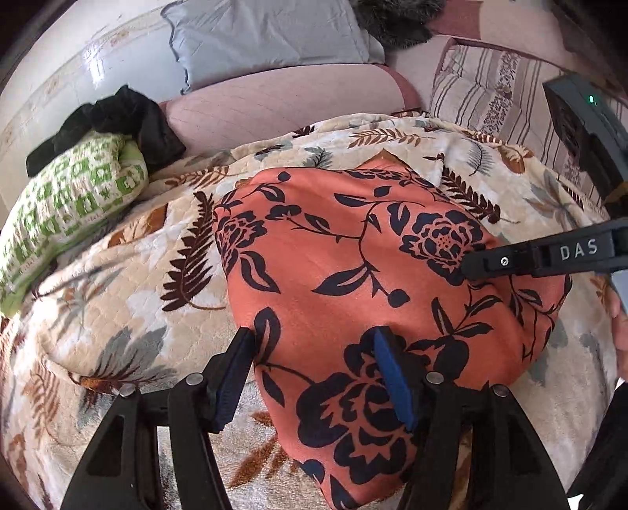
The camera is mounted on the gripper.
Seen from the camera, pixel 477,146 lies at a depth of 43.7cm.
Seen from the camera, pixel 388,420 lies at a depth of 8.6cm.
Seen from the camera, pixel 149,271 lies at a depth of 24.9cm.
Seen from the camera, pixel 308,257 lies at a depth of 14.5cm.
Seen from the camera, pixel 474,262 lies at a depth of 13.4cm.
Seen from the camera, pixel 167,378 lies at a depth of 15.3cm.
